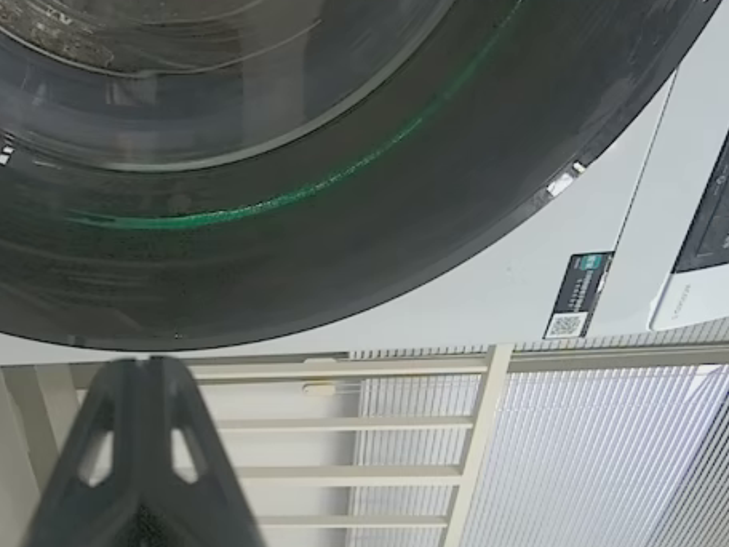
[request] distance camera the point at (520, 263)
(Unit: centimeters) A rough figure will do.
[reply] 50 cm.
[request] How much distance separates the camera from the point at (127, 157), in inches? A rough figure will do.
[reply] 16 in.
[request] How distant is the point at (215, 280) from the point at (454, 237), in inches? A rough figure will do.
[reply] 5 in.
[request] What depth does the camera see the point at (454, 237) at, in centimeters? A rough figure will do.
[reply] 41 cm.
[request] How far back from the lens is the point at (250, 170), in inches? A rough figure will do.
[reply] 16 in.
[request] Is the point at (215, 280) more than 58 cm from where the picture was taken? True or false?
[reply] False.
